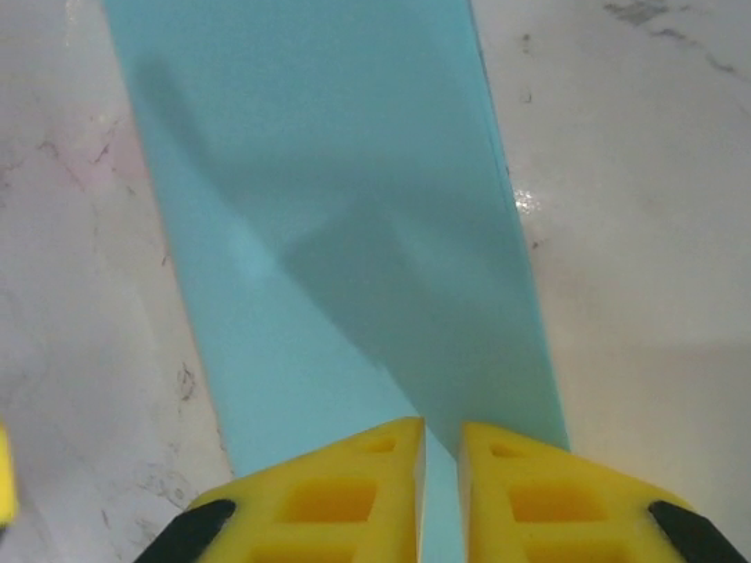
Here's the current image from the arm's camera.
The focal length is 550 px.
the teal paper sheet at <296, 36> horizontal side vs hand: Left.
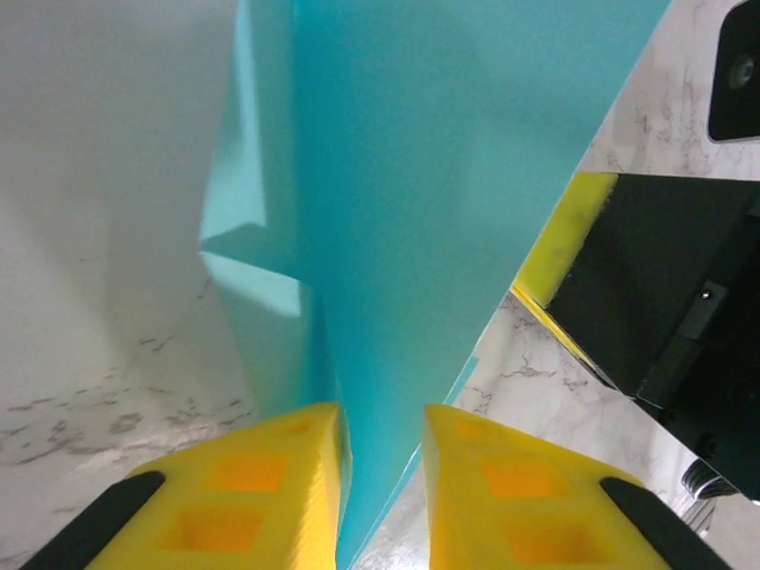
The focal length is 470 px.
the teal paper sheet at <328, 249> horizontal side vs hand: Left.
